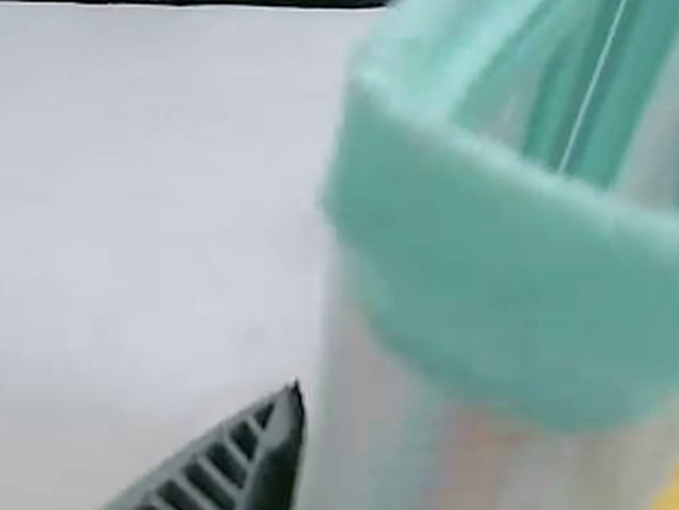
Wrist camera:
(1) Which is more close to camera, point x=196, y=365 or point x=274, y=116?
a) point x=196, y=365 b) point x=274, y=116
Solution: a
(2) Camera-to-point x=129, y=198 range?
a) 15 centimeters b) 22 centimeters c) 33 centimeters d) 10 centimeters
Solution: c
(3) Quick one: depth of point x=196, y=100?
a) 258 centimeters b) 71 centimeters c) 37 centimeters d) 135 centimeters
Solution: c
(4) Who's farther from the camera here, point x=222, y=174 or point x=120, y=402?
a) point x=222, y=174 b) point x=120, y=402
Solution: a
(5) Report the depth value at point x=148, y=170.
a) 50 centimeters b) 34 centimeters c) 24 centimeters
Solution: b
